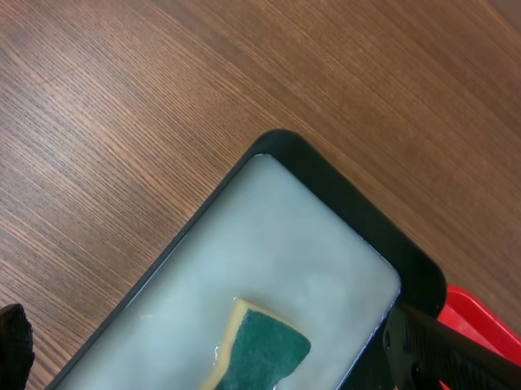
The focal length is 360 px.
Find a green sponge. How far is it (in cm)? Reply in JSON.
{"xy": [265, 348], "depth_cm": 24.0}
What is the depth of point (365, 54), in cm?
32.9
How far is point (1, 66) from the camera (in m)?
0.262
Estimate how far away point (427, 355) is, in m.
0.077
